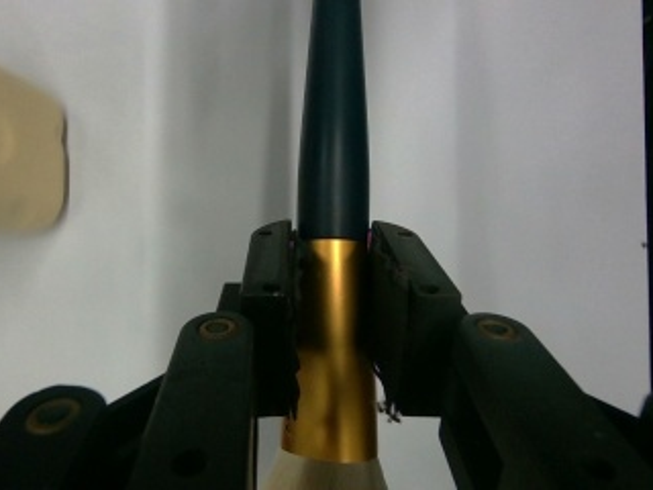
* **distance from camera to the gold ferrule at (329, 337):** 0.084 m.
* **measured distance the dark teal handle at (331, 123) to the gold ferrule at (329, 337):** 0.041 m.
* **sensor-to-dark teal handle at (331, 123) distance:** 0.088 m.
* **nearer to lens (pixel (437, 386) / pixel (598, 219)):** Pixel (437, 386).
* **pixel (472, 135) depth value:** 0.226 m.
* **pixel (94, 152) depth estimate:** 0.249 m.
